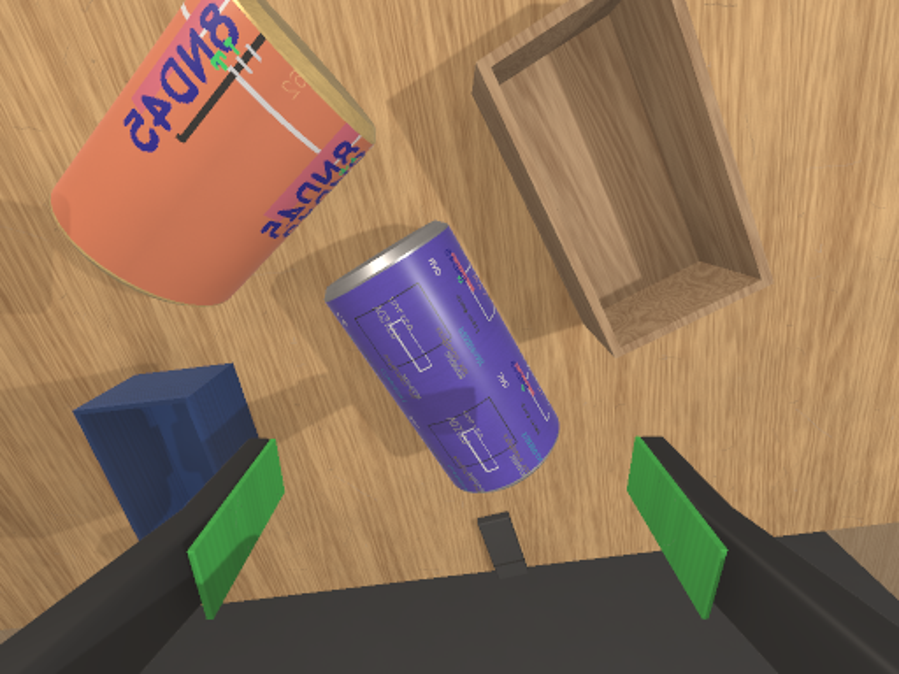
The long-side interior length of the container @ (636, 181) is 12.3 centimeters.
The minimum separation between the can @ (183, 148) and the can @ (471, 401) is 2.8 centimeters.
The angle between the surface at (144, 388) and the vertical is 0 degrees.
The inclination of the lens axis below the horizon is 70 degrees.
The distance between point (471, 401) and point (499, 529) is 14.3 centimeters.
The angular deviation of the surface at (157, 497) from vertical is 0 degrees.
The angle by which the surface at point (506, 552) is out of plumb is 90 degrees.
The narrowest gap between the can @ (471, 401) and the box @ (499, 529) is 6.6 centimeters.
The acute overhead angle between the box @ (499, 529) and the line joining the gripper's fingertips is 73 degrees.
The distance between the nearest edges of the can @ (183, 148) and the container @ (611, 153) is 4.5 centimeters.
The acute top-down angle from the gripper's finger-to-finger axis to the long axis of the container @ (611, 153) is 61 degrees.
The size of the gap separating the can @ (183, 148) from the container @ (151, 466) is 5.0 centimeters.
